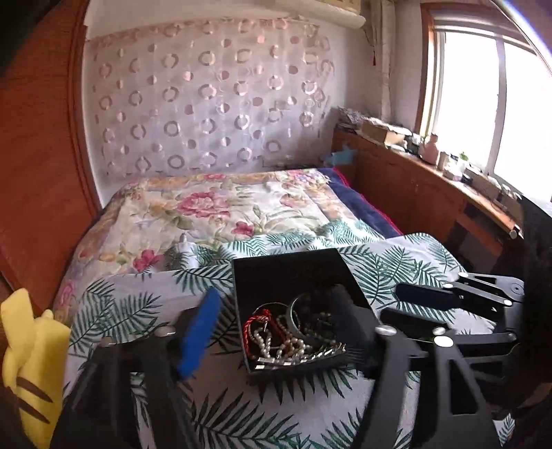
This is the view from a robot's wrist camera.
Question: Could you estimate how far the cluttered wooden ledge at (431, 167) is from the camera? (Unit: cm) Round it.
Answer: 115

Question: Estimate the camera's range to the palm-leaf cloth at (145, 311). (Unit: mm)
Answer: 220

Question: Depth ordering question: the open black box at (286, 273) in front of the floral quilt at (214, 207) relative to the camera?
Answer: Yep

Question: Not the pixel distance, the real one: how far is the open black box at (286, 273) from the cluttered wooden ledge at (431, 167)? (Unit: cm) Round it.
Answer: 151

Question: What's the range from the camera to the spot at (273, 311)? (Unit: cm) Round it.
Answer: 23

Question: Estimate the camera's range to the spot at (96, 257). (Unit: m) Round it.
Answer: 0.55

